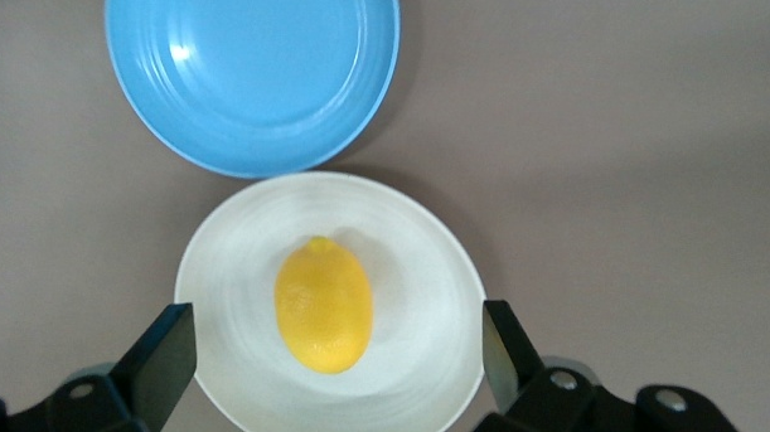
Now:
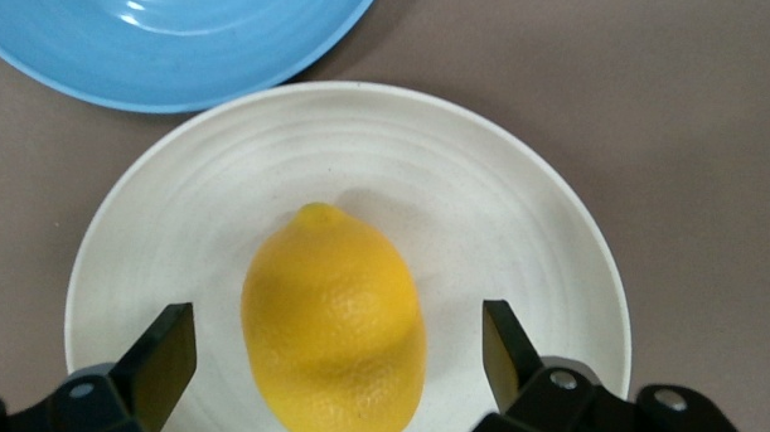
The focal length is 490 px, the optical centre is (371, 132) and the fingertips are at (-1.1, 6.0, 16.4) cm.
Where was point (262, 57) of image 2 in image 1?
[298, 149]
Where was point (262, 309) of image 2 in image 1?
[284, 291]
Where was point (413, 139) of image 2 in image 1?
[380, 204]
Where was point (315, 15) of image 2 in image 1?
[331, 129]
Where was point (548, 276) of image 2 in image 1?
[451, 291]
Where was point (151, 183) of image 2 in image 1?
[229, 215]
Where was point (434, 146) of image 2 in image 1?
[392, 209]
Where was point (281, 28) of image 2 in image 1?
[311, 133]
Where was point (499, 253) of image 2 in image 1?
[425, 274]
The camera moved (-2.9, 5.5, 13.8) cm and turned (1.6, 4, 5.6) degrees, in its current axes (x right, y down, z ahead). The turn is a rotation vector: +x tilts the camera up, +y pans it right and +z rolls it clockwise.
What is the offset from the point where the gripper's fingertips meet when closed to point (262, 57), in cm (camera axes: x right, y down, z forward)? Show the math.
In image 1: (298, 149)
Lens distortion: small
Corrected for the turn = (298, 149) rotated by (-1.6, -4, -5.6) degrees = (265, 172)
Parallax in y = 172 − 57 = 115 px
Pixels from centre = 172 − 132 = 40 px
Depth = (focal length × move down − pixels from centre × move ahead) ÷ parallax = (490 × 5.5 − 40 × 13.8) ÷ 115 = (2695 − 552) ÷ 115 = 2143 ÷ 115 = 18.6 cm
Right of the camera = (x − centre x) × depth ÷ focal length = (262 − 371) × 18.6 ÷ 490 = -4.1 cm
Down from the camera = (y − centre y) × depth ÷ focal length = (57 − 132) × 18.6 ÷ 490 = -2.8 cm
From the fingertips = (right, down, depth) − fingertips = (-4.1, -2.8, 18.6) − (-1.1, 6.0, 16.4) = (-3.0, -8.8, 2.2) cm
Is that point where the fingertips would close? no
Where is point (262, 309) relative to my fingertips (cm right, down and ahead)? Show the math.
In image 1: (284, 291)
Lens distortion: small
Corrected for the turn = (284, 291) rotated by (-1.6, -4, -5.6) degrees = (264, 318)
Parallax in y = 318 − 309 = 9 px, too small to triangulate
Estimated depth ≈ 16.0 cm
Right of the camera = (x − centre x) × depth ÷ focal length = (262 − 371) × 16.0 ÷ 490 = -3.6 cm
Down from the camera = (y − centre y) × depth ÷ focal length = (309 − 132) × 16.0 ÷ 490 = 5.8 cm
From the fingertips = (right, down, depth) − fingertips = (-3.6, 5.8, 16.0) − (-1.1, 6.0, 16.4) = (-2.5, -0.2, -0.4) cm
Is that point where the fingertips would close? maybe
